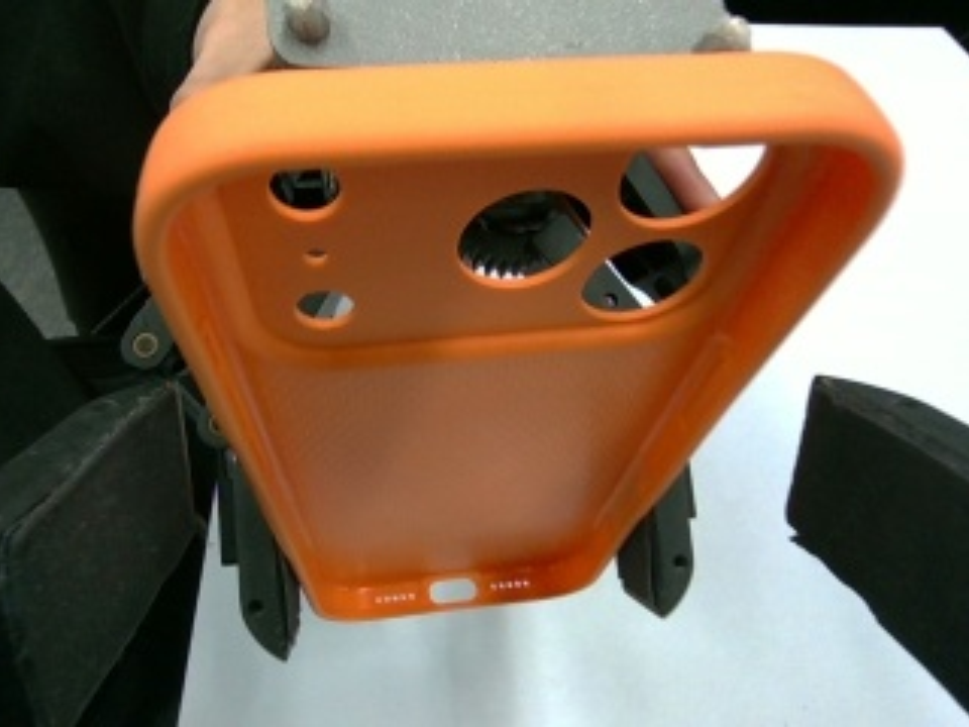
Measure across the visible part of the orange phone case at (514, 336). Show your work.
Actual size: about 7.3 cm
Edge pixels: (184, 350), (792, 325)
Apparent size = sqrt((792 - 184)^2 + (350 - 325)^2) = 609 px
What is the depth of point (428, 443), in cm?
10.9
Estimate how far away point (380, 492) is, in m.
0.12
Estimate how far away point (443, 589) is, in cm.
16.4
